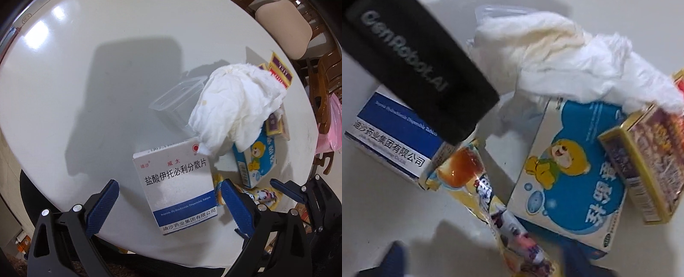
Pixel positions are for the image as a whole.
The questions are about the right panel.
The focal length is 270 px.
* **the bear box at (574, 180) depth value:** 14 centimeters.
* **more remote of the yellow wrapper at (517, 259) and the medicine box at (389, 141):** The medicine box.
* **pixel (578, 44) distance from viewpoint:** 15 centimeters.
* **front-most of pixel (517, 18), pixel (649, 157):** Pixel (649, 157).
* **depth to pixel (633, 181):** 13 centimeters.
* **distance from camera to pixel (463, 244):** 14 centimeters.
